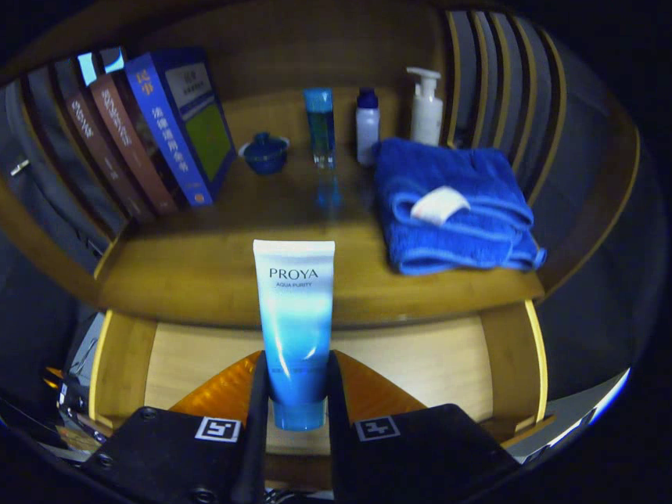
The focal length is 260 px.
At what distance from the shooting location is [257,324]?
20.2 centimetres

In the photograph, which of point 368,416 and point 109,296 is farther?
point 109,296

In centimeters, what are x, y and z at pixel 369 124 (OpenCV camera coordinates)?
(5.0, -19.0, 29.7)

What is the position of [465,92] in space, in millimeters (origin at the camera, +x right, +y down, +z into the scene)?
(220, -288, 292)

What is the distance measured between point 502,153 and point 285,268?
0.307 m

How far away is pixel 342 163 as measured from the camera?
36.5 centimetres

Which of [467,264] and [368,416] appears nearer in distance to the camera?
[368,416]

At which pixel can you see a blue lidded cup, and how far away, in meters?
(266, 152), 0.309 meters

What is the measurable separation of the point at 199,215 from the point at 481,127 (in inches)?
16.55

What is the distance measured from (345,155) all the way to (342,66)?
0.565 feet

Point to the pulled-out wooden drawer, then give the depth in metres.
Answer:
(419,361), 0.275 metres

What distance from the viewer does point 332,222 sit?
0.927 feet

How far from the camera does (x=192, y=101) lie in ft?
0.774

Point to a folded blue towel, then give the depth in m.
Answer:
[454,204], 0.195 m

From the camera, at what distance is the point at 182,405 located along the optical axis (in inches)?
2.67

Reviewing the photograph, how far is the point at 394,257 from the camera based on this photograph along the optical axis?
0.716 ft

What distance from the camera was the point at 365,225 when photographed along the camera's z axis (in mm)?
277

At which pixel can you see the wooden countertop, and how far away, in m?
(216, 275), 0.237 m

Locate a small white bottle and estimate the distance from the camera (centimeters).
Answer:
[367,124], 29.9 centimeters

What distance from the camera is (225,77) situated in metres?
0.281

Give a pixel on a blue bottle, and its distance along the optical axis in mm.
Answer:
(320, 127), 297 mm

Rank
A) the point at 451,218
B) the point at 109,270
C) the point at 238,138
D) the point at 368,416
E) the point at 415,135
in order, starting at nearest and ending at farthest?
the point at 368,416, the point at 451,218, the point at 109,270, the point at 415,135, the point at 238,138

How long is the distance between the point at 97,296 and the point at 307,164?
36.3 centimetres
